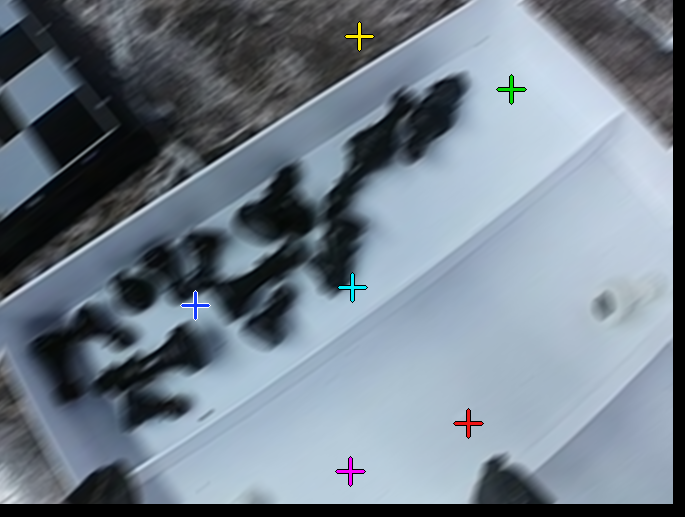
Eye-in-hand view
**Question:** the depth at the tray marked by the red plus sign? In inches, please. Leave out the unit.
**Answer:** 9.3

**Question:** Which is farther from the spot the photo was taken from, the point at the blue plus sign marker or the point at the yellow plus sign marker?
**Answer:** point at the yellow plus sign marker

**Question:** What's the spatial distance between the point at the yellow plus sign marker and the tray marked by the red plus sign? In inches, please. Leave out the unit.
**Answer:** 7.4

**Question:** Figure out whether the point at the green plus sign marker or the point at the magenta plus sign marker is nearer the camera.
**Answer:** point at the magenta plus sign marker

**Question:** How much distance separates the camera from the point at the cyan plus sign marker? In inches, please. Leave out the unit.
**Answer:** 10.1

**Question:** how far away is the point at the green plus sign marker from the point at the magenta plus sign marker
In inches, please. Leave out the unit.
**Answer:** 7.2

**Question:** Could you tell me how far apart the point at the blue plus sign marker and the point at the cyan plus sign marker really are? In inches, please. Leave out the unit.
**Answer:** 2.5

